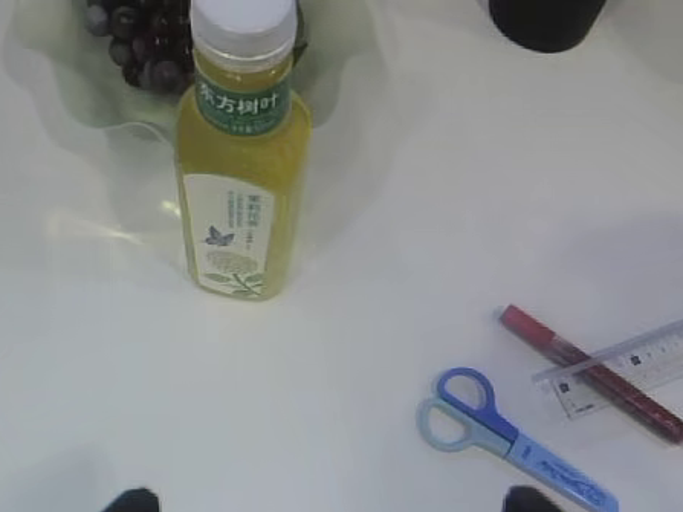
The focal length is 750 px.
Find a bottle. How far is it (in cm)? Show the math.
Location: (243, 123)
Endpoints: (176, 143), (306, 152)
Apparent size = sqrt((306 - 176)**2 + (152 - 143)**2) = 130 px
Real size ~ 5.9 cm
Depth = focal length * real size / apparent size = 750 * 5.9 / 130 = 34.0 cm
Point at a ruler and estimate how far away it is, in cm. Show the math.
Location: (677, 350)
Endpoints: (649, 331), (668, 383)
Apparent size = sqrt((668 - 649)**2 + (383 - 331)**2) = 55 px
Real size ~ 3.4 cm
Depth = focal length * real size / apparent size = 750 * 3.4 / 55 = 46.4 cm
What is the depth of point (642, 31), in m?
0.58
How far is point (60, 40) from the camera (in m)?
0.46
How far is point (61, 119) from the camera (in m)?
0.49
